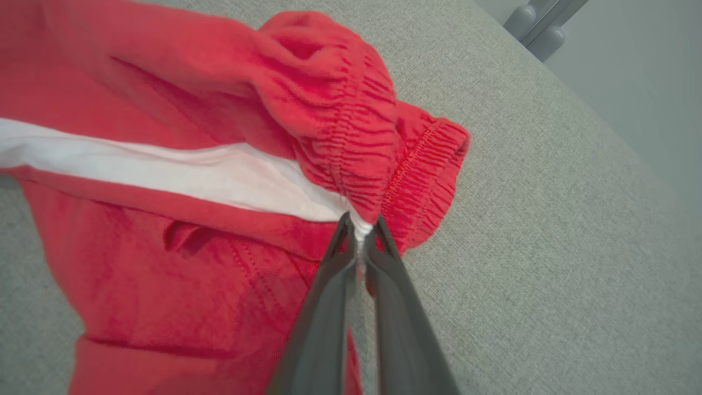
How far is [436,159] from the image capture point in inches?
5.24

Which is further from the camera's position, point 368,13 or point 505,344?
point 368,13

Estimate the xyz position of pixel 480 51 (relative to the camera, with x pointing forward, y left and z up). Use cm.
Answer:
(21.1, -10.4, 11.5)

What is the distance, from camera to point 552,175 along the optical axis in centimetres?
18.8

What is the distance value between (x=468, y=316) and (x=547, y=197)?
10.1cm

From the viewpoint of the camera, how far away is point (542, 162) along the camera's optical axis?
189 mm

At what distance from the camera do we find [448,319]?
0.144m

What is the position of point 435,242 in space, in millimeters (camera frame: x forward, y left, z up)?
(153, -49, -26)

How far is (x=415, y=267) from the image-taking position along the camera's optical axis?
0.147 m

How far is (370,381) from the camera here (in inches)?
5.04

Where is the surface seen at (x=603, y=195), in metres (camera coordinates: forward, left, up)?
(0.194, -0.187, 0.001)

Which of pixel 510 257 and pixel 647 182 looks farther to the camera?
pixel 647 182

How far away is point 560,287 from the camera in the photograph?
0.164m

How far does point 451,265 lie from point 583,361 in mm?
102

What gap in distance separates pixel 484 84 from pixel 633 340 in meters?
0.200

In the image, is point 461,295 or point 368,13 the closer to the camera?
point 461,295

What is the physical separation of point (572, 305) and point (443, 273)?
0.090m

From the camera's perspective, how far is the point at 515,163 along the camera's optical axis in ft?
0.601

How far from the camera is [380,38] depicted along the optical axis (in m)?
0.192

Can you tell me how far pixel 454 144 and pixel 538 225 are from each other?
0.091 meters

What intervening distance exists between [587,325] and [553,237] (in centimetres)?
5.7
